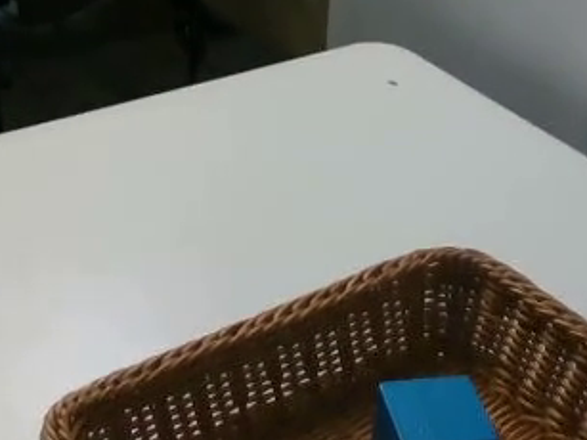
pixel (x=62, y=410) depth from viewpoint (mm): 557
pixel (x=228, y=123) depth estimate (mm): 960
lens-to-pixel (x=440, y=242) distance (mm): 830
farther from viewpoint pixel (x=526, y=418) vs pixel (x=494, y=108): pixel (x=494, y=108)
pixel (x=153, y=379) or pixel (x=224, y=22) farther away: pixel (x=224, y=22)
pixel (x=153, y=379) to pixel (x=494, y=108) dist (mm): 519
